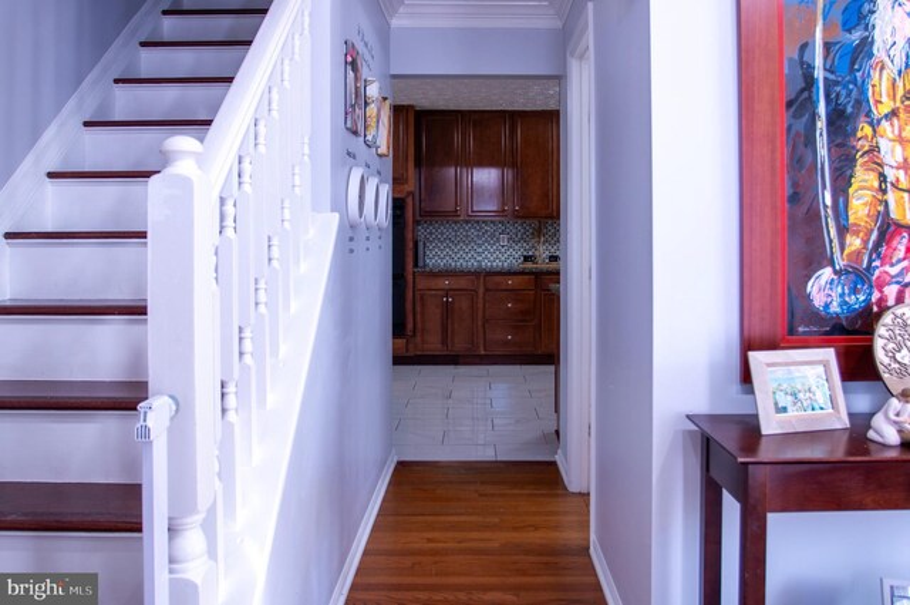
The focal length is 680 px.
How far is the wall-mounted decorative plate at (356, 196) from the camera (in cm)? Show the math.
Endpoints: (357, 166), (354, 227)
True span: about 22.7 cm
Apparent span = sqrt((357 - 354)^2 + (227 - 166)^2) = 61 px
Distance from the camera = focal length * true span / apparent span = 680 * 22.7 / 61 = 253.0 cm
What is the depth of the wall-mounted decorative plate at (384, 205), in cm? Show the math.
Endpoints: (384, 182), (383, 228)
True span: about 22.0 cm
Apparent span = sqrt((384 - 383)^2 + (228 - 182)^2) = 46 px
Distance from the camera = focal length * true span / apparent span = 680 * 22.0 / 46 = 325.2 cm
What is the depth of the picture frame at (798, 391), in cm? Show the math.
Endpoints: (753, 390), (843, 390)
True span: about 21.3 cm
Apparent span = 843 - 753 = 90 px
Distance from the camera = focal length * true span / apparent span = 680 * 21.3 / 90 = 160.9 cm
